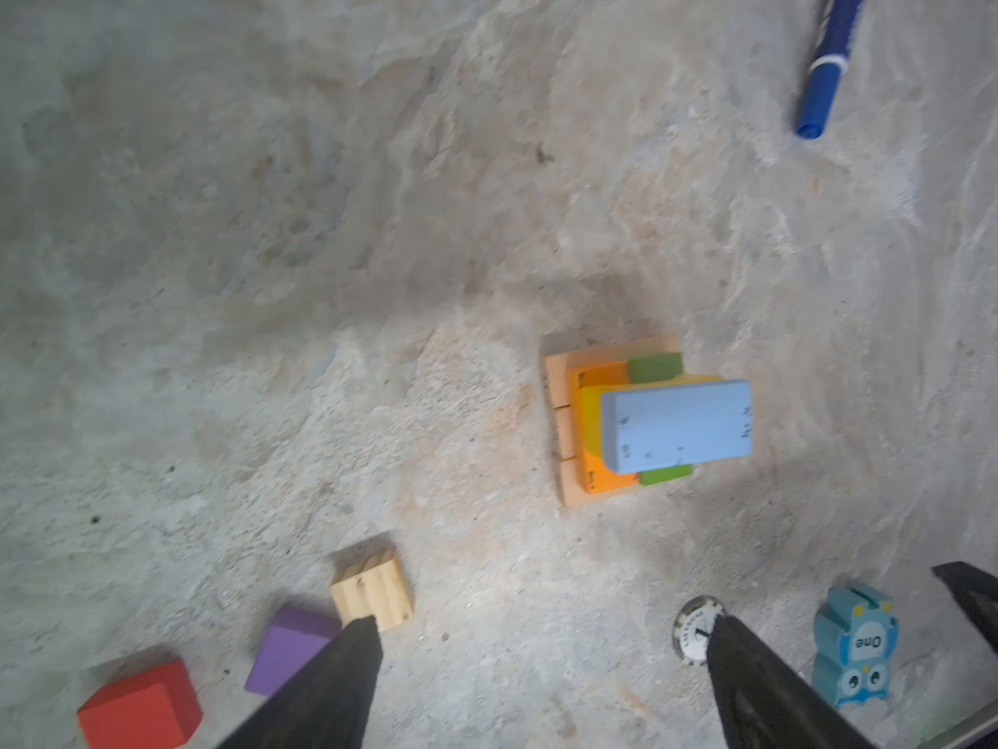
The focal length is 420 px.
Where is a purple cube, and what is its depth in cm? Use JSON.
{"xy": [301, 633], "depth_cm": 18.7}
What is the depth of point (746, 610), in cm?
27.4
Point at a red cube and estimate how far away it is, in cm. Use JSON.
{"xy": [143, 713], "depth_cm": 17.4}
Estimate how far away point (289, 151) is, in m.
0.183
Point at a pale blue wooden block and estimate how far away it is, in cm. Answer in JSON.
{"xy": [675, 425], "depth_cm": 16.3}
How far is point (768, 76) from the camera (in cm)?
24.5
